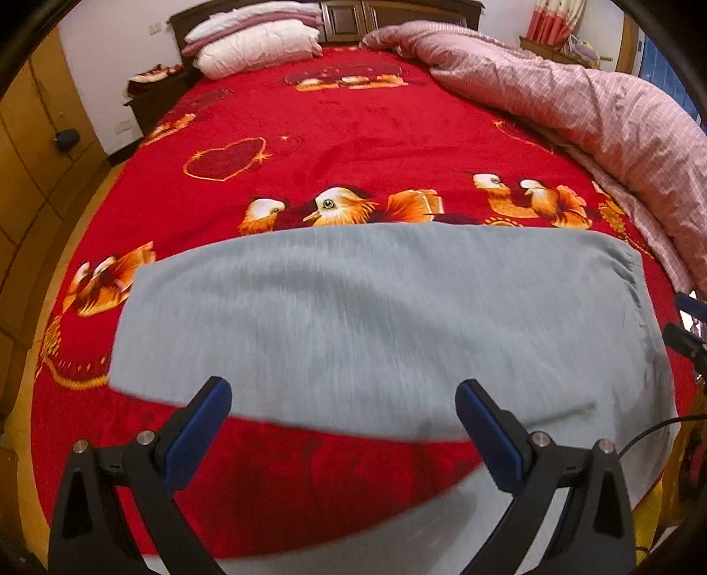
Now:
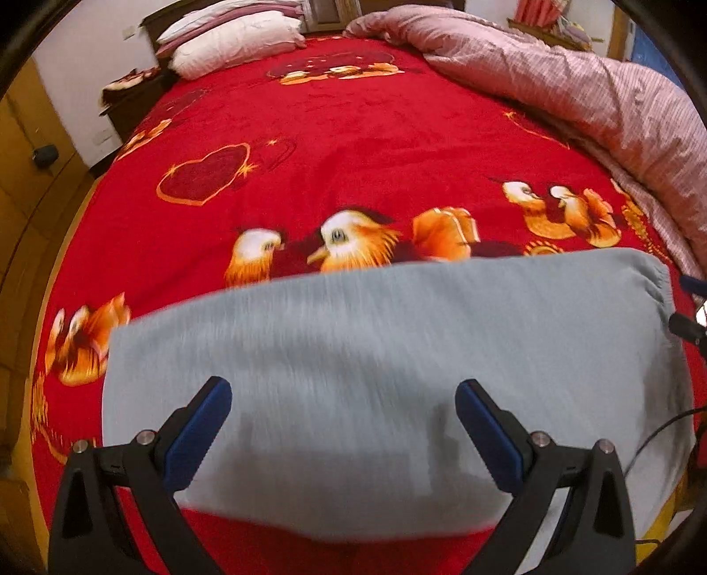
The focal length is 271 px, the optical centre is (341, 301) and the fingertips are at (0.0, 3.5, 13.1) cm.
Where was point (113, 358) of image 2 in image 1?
[135, 289]
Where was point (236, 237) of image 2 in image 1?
[249, 204]
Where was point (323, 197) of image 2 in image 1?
[321, 178]
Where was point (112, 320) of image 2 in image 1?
[138, 261]
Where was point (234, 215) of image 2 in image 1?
[249, 189]
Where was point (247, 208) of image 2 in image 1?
[260, 185]
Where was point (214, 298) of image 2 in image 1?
[228, 242]
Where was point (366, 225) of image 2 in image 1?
[351, 198]
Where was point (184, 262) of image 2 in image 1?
[205, 219]
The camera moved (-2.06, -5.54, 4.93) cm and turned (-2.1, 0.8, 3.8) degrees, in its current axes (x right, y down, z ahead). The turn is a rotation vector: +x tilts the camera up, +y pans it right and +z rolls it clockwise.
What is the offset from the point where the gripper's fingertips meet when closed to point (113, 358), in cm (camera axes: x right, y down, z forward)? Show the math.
In image 1: (135, 289)
Lens distortion: too large to triangulate
Depth ≈ 16.9 cm
Right of the camera ≈ -19.8 cm
Down from the camera ≈ 4.9 cm
From the fingertips = (right, down, depth) - fingertips = (-19.8, 4.9, 16.9) - (0.0, 3.5, 13.1) = (-19.8, 1.4, 3.8) cm
Would closing now pinch that exact spot? no
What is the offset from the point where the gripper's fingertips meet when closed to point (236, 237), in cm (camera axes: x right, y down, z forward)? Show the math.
In image 1: (249, 204)
Lens distortion: too large to triangulate
Depth ≈ 21.8 cm
Right of the camera ≈ -9.1 cm
Down from the camera ≈ -5.6 cm
From the fingertips = (right, down, depth) - fingertips = (-9.1, -5.6, 21.8) - (0.0, 3.5, 13.1) = (-9.1, -9.1, 8.7) cm
Would closing now pinch that exact spot? no
